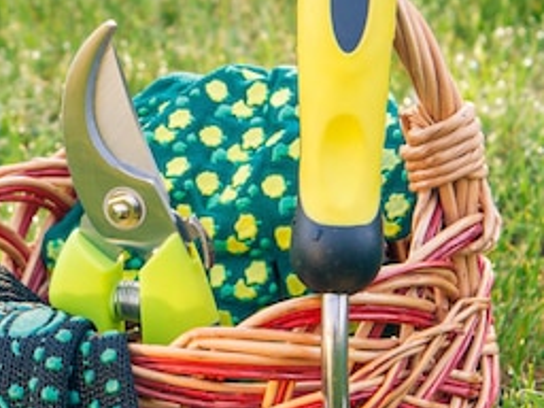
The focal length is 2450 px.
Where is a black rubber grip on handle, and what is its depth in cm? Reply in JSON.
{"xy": [336, 253], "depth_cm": 73.5}
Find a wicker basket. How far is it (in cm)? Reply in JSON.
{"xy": [281, 341], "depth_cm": 79.1}
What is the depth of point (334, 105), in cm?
73.6
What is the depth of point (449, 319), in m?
0.808
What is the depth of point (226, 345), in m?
0.791
